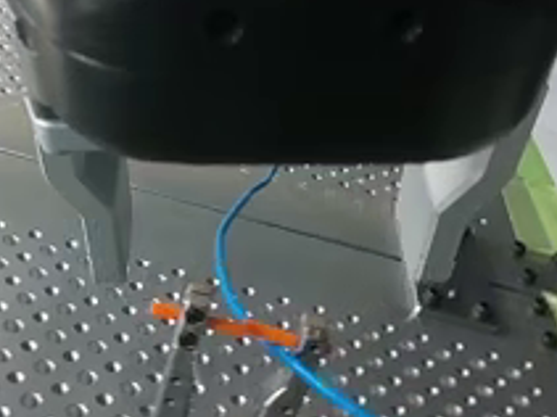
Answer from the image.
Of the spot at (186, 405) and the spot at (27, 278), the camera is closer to the spot at (186, 405).
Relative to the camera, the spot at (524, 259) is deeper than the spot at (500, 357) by 0.09m.
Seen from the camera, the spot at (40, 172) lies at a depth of 0.47m.
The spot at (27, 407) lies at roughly 0.33m from the camera.
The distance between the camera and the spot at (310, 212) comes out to 0.52m.
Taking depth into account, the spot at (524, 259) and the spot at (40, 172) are 0.32m apart.
